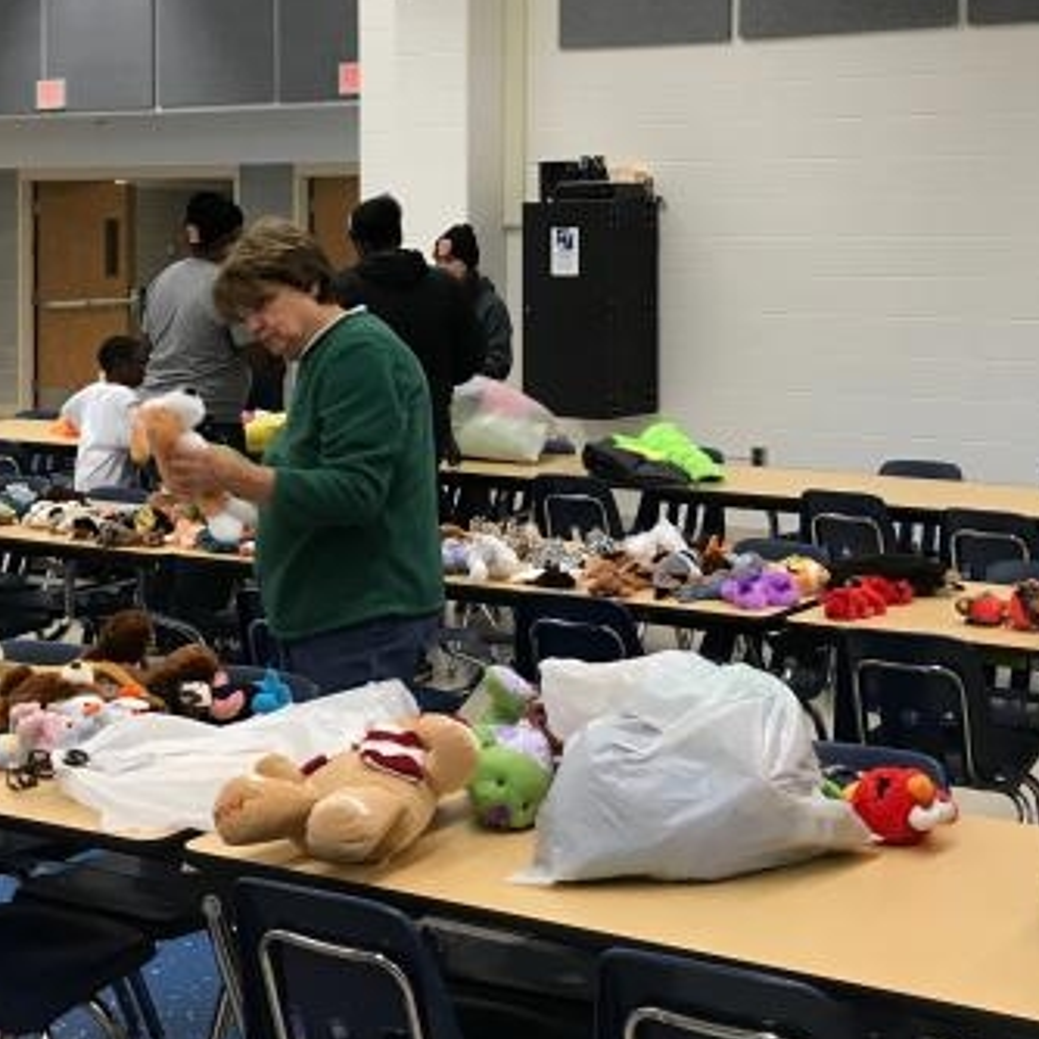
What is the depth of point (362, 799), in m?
2.855
